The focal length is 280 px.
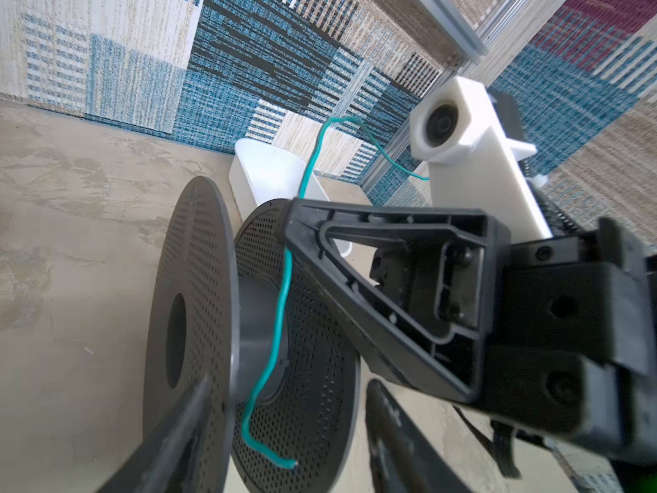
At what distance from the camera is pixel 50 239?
239mm

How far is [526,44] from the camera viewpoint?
617mm

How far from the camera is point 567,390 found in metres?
0.084

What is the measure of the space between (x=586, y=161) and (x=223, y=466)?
2.326 ft

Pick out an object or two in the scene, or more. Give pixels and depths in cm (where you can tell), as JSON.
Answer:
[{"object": "cable", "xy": [281, 299]}, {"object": "flange", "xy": [314, 384], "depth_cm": 15.0}, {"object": "spool", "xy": [190, 273]}]

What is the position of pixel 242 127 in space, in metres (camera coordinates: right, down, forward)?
(-0.180, -0.229, 0.542)

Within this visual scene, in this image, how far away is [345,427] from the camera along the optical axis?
133mm

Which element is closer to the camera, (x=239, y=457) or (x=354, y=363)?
(x=354, y=363)

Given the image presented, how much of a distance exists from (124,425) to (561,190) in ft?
2.423

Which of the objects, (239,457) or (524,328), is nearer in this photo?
(524,328)

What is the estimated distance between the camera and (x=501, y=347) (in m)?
0.098

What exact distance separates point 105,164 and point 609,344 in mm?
469

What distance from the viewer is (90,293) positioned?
236mm

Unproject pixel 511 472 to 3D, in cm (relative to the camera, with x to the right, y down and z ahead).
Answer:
(7.7, 9.1, 13.5)

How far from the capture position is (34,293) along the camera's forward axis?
20.8 centimetres

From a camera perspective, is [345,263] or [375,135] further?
[375,135]

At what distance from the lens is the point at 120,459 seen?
18.9cm

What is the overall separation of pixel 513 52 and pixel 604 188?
310 millimetres
